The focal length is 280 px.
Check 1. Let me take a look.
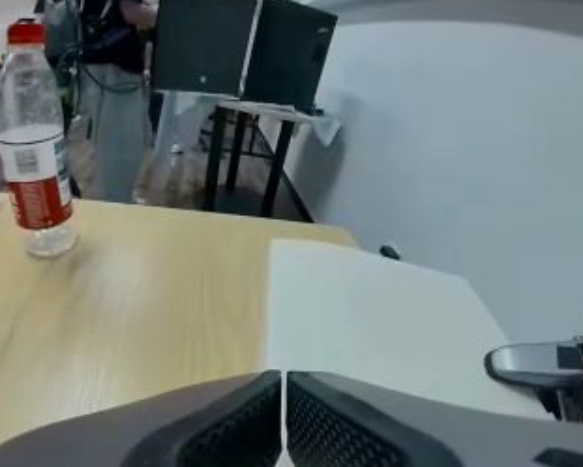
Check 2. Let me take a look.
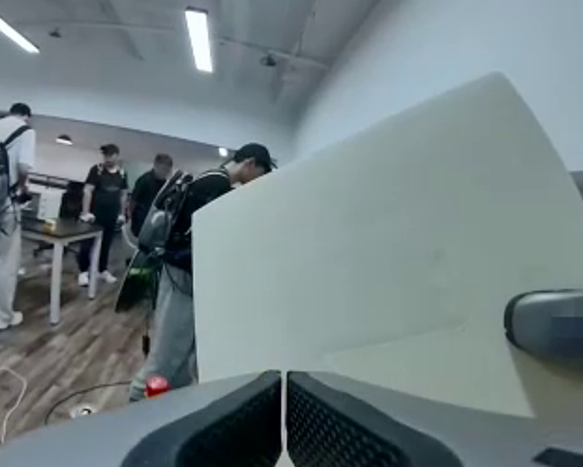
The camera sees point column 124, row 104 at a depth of 388.3 cm.
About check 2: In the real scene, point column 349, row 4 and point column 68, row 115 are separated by 445.5 cm, point to point.
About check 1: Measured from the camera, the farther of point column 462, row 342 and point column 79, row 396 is point column 462, row 342.
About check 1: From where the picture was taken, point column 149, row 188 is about 175.6 cm away.
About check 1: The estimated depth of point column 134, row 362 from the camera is 19.8 cm.
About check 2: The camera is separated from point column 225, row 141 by 428.9 cm.
